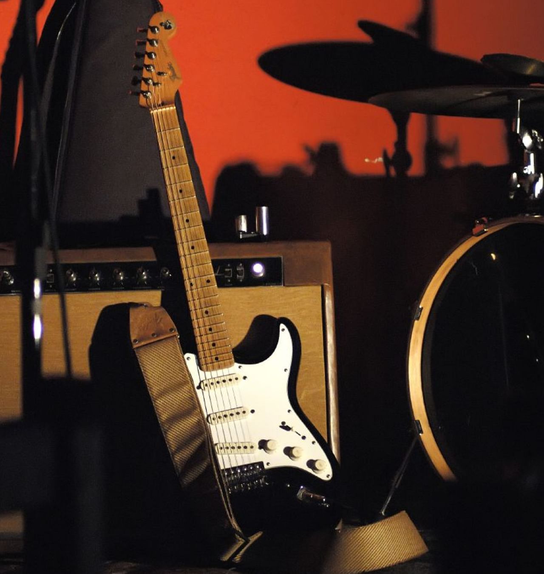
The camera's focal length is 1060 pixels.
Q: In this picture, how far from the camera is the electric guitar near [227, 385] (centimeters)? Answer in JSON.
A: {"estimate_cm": 194.4}
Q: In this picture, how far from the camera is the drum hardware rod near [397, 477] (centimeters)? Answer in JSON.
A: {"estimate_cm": 207.3}
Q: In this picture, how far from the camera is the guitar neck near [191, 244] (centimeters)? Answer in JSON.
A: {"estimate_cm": 195.2}
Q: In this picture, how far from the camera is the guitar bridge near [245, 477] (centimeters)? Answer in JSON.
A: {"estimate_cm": 193.3}
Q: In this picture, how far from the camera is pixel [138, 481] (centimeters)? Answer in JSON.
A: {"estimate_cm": 197.4}
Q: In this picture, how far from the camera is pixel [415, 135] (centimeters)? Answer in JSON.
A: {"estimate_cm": 236.2}
